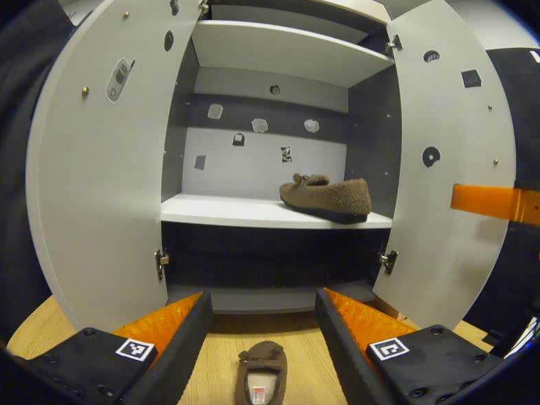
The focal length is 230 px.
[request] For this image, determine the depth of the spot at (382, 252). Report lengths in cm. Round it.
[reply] 45 cm.
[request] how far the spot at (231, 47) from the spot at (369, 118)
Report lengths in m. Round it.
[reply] 0.44 m.
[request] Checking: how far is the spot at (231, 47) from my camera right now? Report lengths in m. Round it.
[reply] 0.45 m.
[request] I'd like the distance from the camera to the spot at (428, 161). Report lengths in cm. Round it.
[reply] 33 cm.
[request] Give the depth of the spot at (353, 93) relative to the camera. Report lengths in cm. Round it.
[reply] 61 cm.
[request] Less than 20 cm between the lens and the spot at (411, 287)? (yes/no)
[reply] No.
